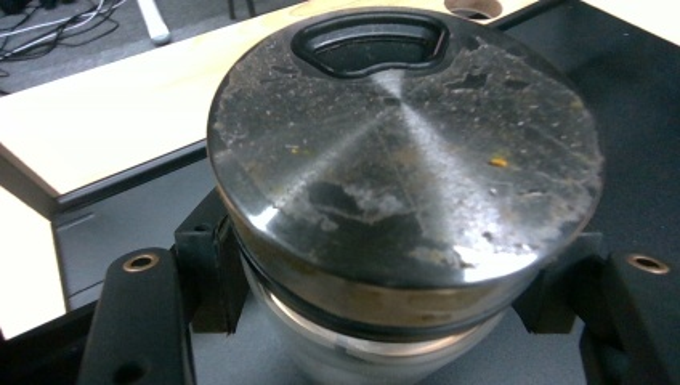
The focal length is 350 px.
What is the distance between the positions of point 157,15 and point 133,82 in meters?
1.67

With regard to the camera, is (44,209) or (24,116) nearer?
(44,209)

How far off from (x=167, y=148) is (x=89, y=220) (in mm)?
53

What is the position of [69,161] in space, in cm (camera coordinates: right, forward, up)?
(-14.7, 18.8, 1.7)

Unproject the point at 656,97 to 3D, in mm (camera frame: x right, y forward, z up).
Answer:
(197, 216, 60)

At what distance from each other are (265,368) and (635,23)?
345mm

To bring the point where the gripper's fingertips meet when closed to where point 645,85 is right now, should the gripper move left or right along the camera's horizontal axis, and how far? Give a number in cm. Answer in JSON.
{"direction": "right", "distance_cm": 18.6}

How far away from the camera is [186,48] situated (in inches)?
9.91

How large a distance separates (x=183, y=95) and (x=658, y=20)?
1.155 ft

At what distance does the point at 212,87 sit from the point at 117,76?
6.6cm

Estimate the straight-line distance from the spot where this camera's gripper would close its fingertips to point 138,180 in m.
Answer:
0.13

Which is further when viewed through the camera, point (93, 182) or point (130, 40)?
point (130, 40)

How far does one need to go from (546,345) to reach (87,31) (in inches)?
79.69

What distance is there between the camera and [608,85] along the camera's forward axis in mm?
225

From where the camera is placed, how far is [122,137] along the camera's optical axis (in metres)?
0.20

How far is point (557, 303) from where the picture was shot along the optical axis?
0.08 metres

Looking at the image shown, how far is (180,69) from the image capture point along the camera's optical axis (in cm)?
23.7

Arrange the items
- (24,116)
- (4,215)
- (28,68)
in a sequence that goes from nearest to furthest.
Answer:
(4,215), (24,116), (28,68)

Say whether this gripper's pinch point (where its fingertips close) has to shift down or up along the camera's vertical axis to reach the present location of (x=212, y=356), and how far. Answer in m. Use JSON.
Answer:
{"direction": "down", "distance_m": 0.047}

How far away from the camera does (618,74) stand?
9.04 inches

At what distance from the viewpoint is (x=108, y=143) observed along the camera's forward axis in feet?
0.64

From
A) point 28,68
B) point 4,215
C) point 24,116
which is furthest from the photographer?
point 28,68

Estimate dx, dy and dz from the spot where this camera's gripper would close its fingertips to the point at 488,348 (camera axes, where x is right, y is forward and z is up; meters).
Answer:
(0.039, 0.001, -0.044)

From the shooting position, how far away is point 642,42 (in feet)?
0.81

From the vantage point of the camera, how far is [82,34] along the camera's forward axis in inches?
60.46

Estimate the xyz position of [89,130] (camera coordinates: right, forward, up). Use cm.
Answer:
(-14.7, 20.2, 3.6)
